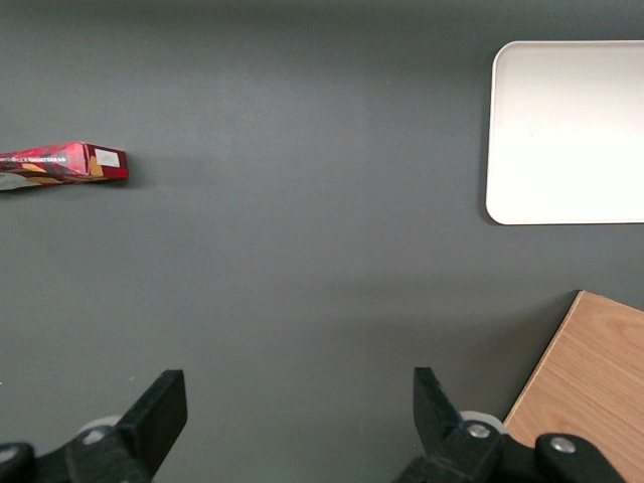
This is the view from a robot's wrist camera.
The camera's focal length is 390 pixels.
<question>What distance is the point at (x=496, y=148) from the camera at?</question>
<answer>588 millimeters</answer>
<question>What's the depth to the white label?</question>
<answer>527 millimeters</answer>
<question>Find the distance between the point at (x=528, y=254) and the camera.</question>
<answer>619 millimeters</answer>
